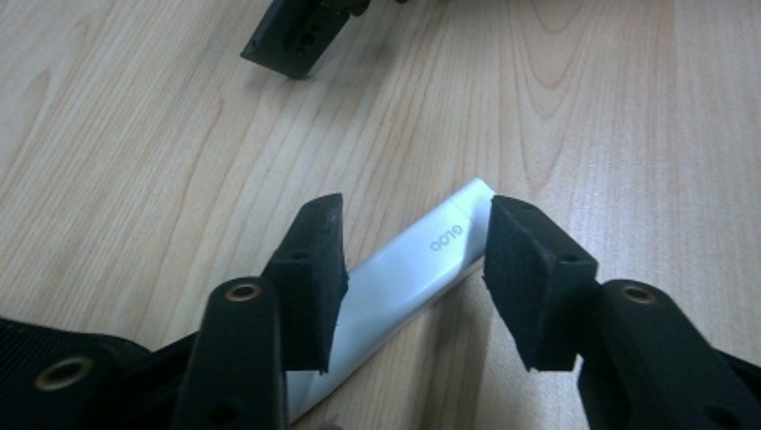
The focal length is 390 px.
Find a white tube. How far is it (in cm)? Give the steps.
Position in the image: (408, 273)
Endpoints: (358, 268), (405, 320)
Size in pixels = sqrt((405 - 358)^2 + (320 - 268)^2) = 70 px
Actual size ≈ 2.0 cm
Depth = focal length * actual size / size in pixels = 390 * 2.0 / 70 = 11.1 cm
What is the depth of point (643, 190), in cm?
13.0
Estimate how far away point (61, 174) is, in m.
0.156
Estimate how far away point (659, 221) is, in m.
0.125
